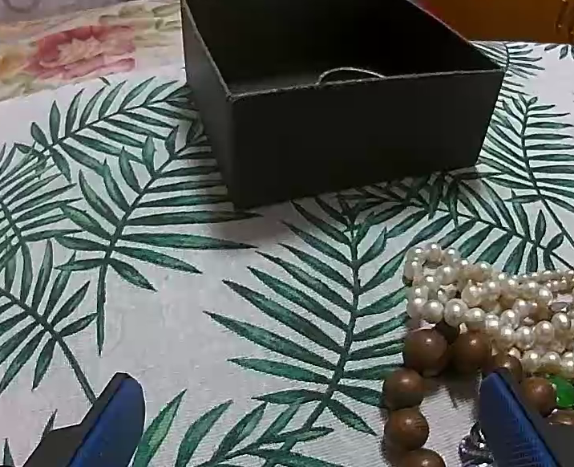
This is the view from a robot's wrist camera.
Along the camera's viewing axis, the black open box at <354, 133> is 20 centimetres out.
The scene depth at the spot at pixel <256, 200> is 21 centimetres.
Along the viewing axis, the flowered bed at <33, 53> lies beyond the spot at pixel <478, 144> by 78 centimetres.
